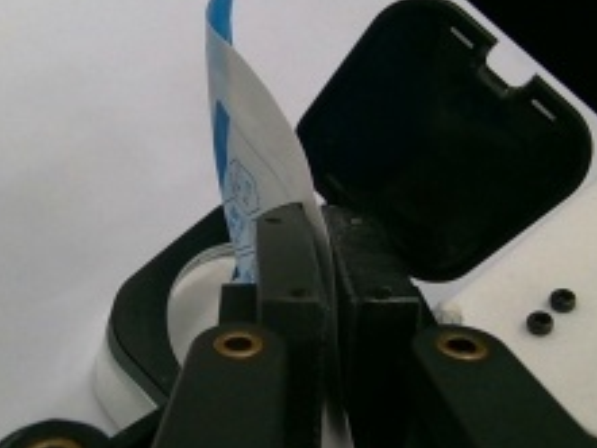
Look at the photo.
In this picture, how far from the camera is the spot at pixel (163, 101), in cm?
31.1 centimetres

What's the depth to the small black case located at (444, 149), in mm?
176 millimetres

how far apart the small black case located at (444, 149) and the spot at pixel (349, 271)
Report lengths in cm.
9.7 centimetres

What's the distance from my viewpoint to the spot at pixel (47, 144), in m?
0.273 metres

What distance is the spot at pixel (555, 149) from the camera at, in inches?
6.4 inches

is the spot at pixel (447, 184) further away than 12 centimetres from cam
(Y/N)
Y

